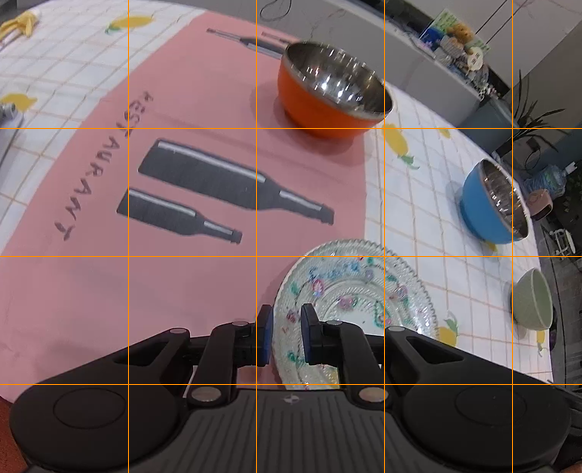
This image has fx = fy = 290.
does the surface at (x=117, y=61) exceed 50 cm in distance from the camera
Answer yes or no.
No
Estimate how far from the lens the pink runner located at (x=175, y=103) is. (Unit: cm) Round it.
26 cm
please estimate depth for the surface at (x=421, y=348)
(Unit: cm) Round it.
8 cm
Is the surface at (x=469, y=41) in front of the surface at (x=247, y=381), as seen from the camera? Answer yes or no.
No
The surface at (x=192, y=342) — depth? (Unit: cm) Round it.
9 cm
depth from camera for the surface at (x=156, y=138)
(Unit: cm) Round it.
23 cm
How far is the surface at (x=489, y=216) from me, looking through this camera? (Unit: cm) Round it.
31 cm
